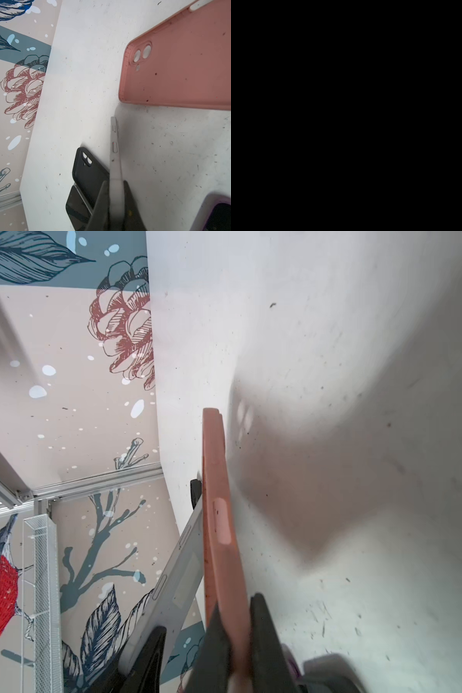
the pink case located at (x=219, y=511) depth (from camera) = 11 centimeters
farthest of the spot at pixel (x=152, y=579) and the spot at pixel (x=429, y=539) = the spot at pixel (x=152, y=579)
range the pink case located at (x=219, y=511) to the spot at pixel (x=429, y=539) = 7 centimeters
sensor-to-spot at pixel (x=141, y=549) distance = 79 centimeters
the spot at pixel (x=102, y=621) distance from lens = 69 centimeters
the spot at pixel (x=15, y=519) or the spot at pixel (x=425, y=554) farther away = the spot at pixel (x=15, y=519)
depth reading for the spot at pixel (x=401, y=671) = 10 centimeters
